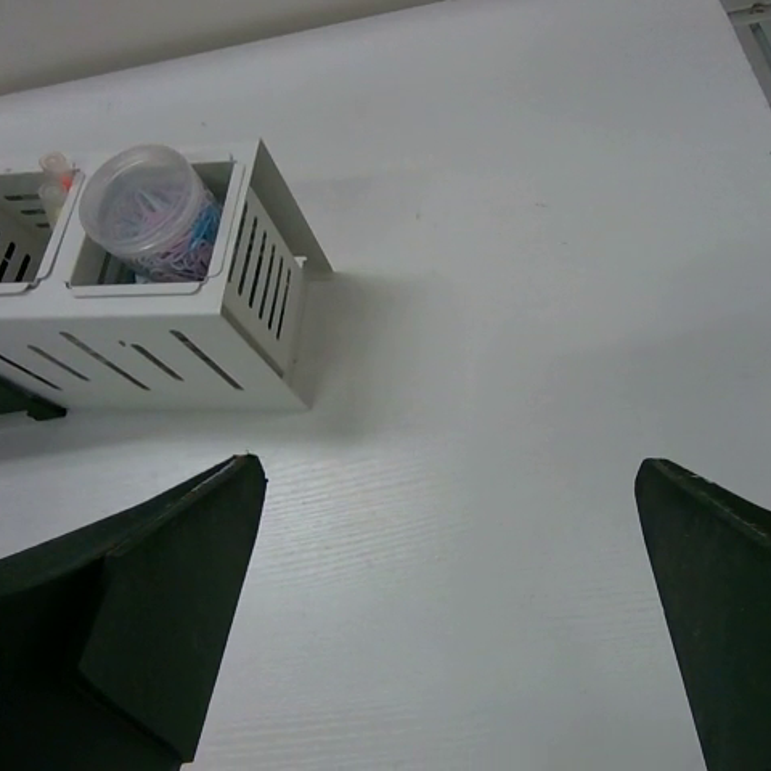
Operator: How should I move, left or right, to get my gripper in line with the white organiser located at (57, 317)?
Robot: left
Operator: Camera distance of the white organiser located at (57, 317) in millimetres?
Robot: 305mm
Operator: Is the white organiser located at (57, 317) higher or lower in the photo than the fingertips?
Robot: higher
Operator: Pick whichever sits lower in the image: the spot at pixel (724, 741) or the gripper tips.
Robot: the spot at pixel (724, 741)
